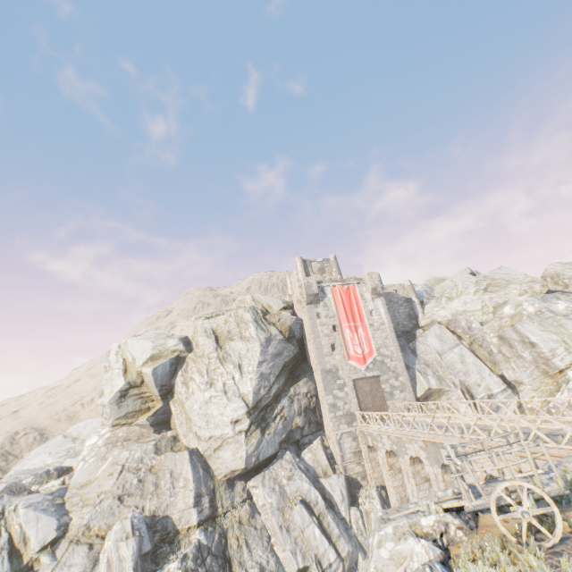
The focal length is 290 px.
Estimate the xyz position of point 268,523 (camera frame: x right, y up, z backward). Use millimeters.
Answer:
(-1224, -16672, -20094)

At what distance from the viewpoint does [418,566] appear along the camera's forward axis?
5.38m

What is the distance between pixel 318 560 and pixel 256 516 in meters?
4.84

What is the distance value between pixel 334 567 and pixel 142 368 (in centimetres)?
2112

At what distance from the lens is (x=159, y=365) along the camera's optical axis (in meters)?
26.1

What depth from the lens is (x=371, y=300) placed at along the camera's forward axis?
3111 centimetres

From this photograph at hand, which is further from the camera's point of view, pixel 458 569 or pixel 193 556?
pixel 193 556

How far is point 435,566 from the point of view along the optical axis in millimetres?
5469

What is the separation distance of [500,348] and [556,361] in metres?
4.71

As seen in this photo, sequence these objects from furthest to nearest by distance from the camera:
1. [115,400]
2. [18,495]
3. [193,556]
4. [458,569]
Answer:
[115,400] > [18,495] > [193,556] > [458,569]

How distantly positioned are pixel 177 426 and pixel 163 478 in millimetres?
4153

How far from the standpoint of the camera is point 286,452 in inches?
945

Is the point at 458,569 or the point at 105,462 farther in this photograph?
the point at 105,462

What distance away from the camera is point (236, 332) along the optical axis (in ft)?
92.3

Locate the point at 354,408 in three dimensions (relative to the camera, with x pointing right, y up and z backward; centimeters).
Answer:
(628, -1129, -2627)

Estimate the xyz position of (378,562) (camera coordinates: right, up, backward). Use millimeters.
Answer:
(1931, -5773, -5969)

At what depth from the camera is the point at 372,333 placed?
29.6 meters

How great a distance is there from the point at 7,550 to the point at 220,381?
1513 centimetres

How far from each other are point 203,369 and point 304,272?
16.9 m

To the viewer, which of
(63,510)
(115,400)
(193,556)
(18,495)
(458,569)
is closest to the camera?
(458,569)

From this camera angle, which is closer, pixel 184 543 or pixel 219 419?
pixel 184 543

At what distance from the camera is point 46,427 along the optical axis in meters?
40.4

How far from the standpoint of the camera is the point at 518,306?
2911cm
